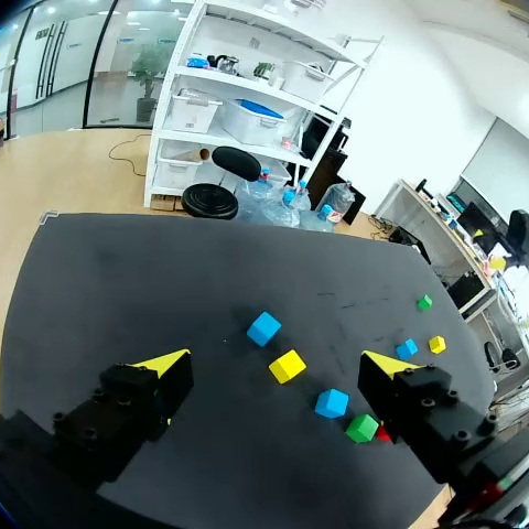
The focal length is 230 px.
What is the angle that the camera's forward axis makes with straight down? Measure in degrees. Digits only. 48
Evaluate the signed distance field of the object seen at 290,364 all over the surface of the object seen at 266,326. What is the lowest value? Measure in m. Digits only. 0.03
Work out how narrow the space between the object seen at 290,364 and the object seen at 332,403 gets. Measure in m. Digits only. 0.04
